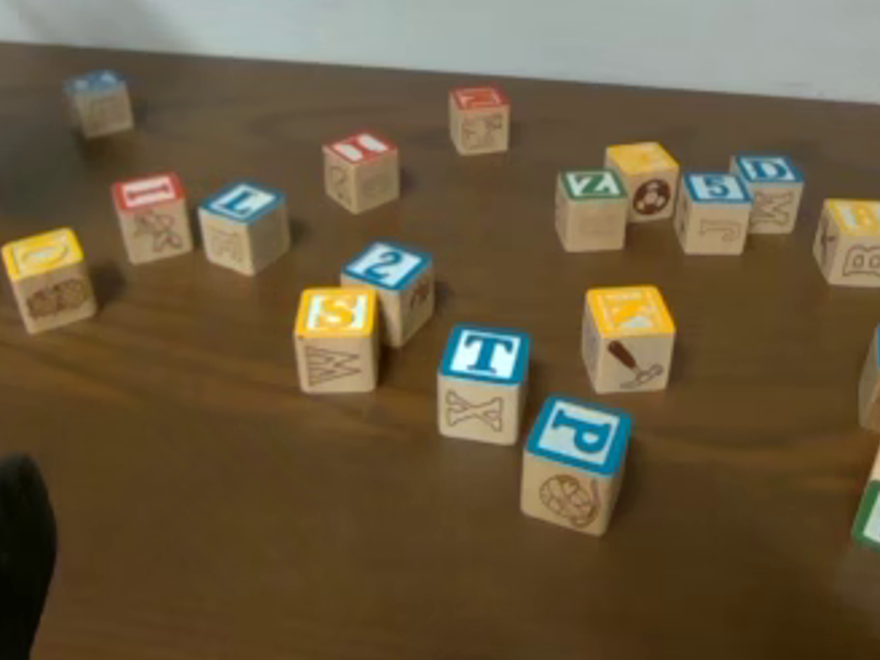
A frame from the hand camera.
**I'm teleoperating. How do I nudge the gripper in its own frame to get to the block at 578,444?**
right: 0.030 m, down: 0.112 m, forward: 0.154 m

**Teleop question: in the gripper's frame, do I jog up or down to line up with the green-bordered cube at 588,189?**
down

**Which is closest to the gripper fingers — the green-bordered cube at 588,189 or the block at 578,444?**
closer: the block

